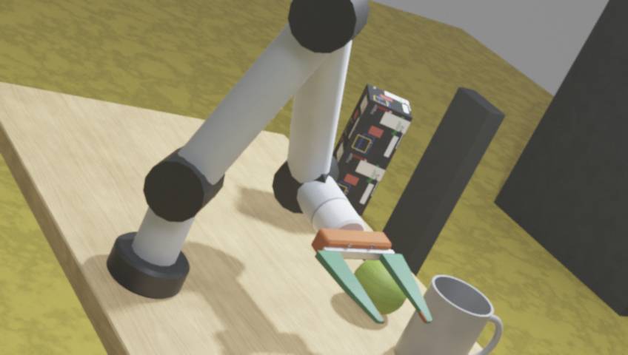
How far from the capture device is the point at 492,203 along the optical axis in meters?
4.219

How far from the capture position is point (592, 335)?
3450 mm

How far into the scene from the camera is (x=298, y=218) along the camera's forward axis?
1.527 meters

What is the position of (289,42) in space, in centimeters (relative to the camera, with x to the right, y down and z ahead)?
(-2.4, -13.7, 104.9)

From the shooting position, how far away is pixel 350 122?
1534 mm

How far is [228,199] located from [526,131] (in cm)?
428.9

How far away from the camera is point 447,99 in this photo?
5.436 metres

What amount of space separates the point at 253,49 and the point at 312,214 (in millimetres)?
3504

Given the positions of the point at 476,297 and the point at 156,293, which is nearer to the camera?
the point at 156,293

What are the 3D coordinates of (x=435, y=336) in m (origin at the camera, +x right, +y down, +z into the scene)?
(0.146, 0.191, 1.243)

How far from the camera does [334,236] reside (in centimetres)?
119.0

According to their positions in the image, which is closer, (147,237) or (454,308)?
(147,237)

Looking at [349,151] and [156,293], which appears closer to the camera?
[156,293]

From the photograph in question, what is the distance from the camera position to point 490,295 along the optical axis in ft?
11.062

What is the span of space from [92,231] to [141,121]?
1.278ft

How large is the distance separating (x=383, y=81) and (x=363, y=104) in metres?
3.720

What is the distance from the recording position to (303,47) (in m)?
1.046
